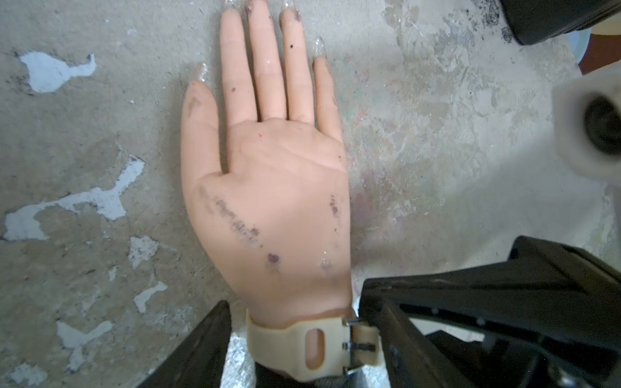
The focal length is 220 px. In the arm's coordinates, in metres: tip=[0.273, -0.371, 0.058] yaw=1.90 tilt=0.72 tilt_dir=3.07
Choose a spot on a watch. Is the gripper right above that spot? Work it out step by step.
Watch: at (285, 342)
Spot straight below the gripper: (308, 313)
Gap right in the picture ≈ -0.011 m
Gap up in the picture ≈ -0.009 m
Picture right, in the arm's axes = (cos(yaw), sin(yaw)) = (cos(1.90), sin(1.90)) = (-0.323, 0.946)
Picture up, in the arm's axes = (-sin(yaw), cos(yaw)) = (-0.946, -0.323)
Move = gap right · picture right + gap up · picture up = -0.011 · (-0.323, 0.946) + (-0.009) · (-0.946, -0.323) = (0.012, -0.007) m
Goal = tip + move = (0.273, -0.371) + (0.012, -0.007) = (0.285, -0.378) m
Length of the move = √(0.012² + (-0.007)²) = 0.014 m
Lined up (within 0.02 m)? 0.014 < 0.02, so yes
